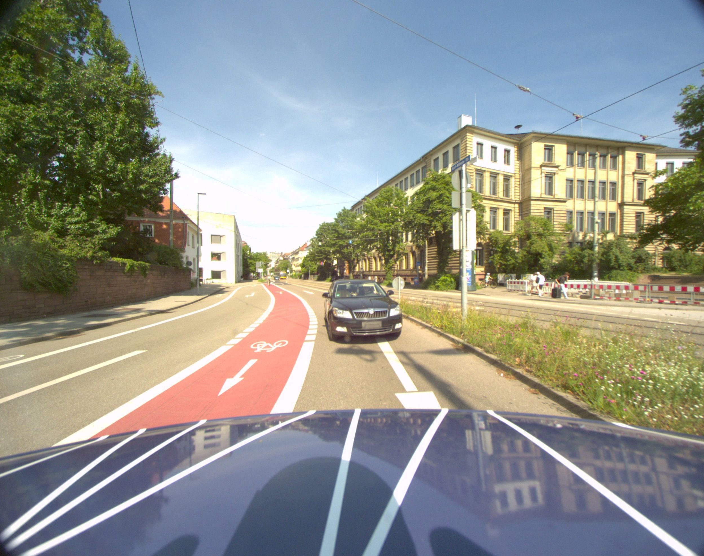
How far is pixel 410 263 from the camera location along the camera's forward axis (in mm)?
43218

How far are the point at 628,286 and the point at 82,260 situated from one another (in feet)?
103

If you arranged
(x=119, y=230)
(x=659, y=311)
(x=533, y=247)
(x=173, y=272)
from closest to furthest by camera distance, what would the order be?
(x=659, y=311) → (x=119, y=230) → (x=173, y=272) → (x=533, y=247)

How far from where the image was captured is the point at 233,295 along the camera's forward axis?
23.5 meters

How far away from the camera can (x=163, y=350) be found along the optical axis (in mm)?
6363

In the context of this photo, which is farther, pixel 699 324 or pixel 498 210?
pixel 498 210

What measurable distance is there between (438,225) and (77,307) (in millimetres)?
23578

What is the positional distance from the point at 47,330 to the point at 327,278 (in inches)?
2712

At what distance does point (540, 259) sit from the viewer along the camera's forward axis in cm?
2570

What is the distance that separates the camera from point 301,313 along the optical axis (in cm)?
1173

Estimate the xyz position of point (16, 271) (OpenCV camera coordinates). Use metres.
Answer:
(-11.42, -0.20, 9.10)

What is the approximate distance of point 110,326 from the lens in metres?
9.59

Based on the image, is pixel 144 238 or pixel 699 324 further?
pixel 144 238

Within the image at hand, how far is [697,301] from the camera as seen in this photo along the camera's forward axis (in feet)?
48.5

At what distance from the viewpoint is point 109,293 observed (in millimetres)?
13432

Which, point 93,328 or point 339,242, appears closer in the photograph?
point 93,328

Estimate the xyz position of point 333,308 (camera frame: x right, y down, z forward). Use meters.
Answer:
(-0.44, 0.74, 6.32)

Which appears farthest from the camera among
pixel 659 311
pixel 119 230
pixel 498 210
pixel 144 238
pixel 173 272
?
pixel 498 210

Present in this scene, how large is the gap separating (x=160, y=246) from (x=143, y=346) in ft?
67.3

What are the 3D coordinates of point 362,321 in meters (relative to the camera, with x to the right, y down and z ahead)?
(0.25, 0.94, 5.59)

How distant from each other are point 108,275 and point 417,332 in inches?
610

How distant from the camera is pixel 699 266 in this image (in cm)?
3159

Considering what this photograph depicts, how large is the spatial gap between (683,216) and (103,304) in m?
39.2
